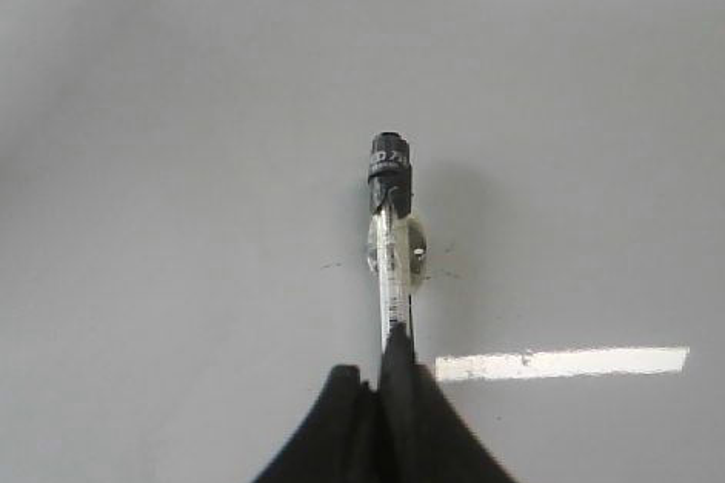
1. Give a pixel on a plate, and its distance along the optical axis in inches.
No plate in view
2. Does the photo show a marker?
Yes
